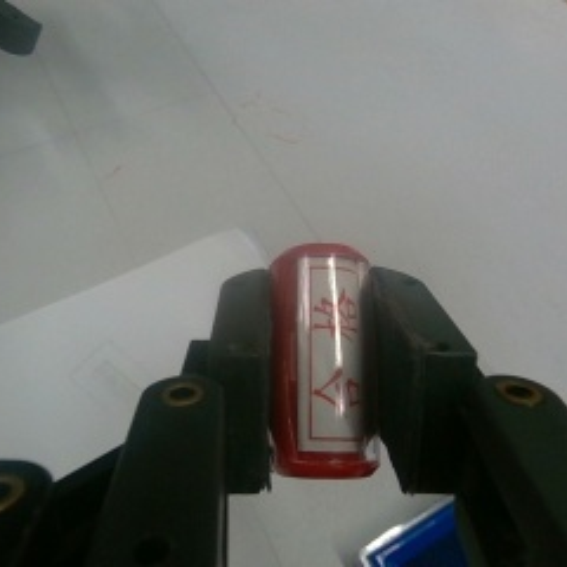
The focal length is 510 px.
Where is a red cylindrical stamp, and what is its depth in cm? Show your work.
Position in the image: (324, 445)
Edges: (324, 244), (324, 476)
Apparent size = 476 − 244 = 232 px
Real size ≈ 4.4 cm
Depth = focal length × real size / apparent size = 510 × 4.4 / 232 = 9.7 cm
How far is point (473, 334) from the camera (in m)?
0.246
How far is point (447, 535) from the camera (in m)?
0.184
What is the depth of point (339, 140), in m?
0.312
